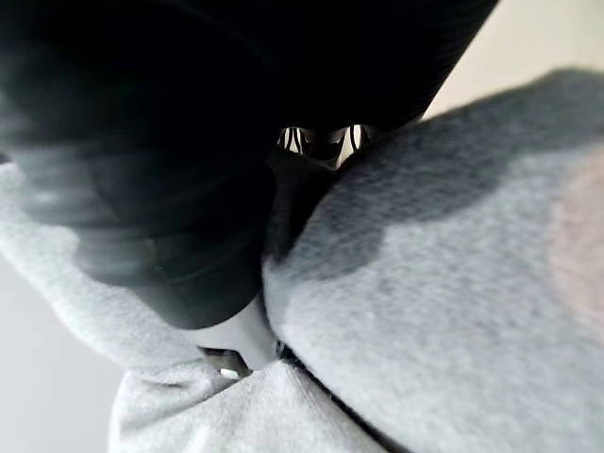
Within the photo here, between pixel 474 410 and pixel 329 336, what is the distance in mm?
35

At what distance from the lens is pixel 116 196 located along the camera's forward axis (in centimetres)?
5.0

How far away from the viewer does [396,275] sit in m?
0.07

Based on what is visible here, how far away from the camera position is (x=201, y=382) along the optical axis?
0.336 ft

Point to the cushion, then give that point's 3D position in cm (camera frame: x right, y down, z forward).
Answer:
(452,284), at (3.3, 1.0, 6.0)

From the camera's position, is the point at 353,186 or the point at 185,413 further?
the point at 185,413

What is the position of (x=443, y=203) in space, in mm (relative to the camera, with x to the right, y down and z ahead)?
(31, -7, 61)

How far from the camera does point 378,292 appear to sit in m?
0.07

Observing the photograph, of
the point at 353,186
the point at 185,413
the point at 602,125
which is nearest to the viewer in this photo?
the point at 602,125

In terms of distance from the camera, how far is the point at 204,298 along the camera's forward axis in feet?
0.24

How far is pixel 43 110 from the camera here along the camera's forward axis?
0.130ft

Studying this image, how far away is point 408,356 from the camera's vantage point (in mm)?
68

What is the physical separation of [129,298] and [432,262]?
0.09 m

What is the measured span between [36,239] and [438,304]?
0.362ft

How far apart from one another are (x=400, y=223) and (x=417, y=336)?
2.6 cm

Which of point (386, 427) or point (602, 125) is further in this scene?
point (386, 427)

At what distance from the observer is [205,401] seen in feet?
0.33

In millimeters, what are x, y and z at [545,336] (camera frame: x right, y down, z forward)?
(47, 18, 53)
